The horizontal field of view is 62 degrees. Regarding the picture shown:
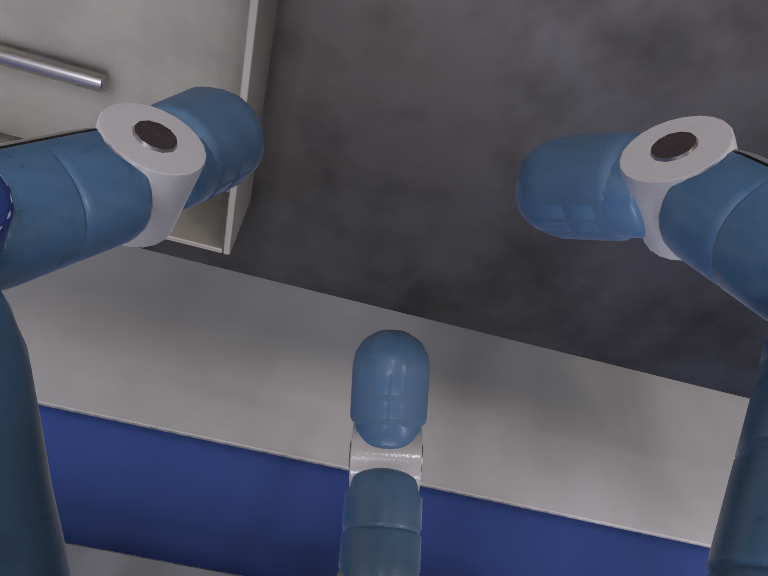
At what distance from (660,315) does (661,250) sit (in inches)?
14.00

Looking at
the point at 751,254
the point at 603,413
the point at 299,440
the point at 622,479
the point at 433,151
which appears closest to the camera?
the point at 751,254

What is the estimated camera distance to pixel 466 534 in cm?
62.0

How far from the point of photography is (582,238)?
0.11 meters

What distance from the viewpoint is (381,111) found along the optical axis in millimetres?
336

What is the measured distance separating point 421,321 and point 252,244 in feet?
1.28

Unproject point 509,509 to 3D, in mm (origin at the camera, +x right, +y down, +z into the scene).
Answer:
(128, 225, 649)

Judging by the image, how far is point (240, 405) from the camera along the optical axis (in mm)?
642

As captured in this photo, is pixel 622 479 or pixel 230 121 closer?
pixel 230 121

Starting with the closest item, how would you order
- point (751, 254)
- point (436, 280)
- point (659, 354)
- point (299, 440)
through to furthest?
point (751, 254) → point (436, 280) → point (659, 354) → point (299, 440)

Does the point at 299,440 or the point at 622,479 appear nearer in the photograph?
the point at 299,440

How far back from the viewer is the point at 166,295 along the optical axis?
2.318ft

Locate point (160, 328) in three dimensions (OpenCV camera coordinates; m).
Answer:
(-0.237, 0.043, 0.677)

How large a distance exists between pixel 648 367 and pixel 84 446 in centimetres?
48.8

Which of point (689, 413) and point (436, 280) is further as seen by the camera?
point (689, 413)

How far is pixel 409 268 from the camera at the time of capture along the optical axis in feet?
1.37

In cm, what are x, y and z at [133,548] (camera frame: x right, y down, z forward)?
(-21.0, 21.9, 53.6)

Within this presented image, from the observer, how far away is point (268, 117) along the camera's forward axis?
0.34 metres

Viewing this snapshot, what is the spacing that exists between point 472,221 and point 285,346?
1.220 feet

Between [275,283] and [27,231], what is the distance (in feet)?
2.26

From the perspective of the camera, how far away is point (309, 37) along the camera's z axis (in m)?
0.31

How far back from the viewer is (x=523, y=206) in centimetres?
11.4

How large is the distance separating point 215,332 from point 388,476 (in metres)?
0.58
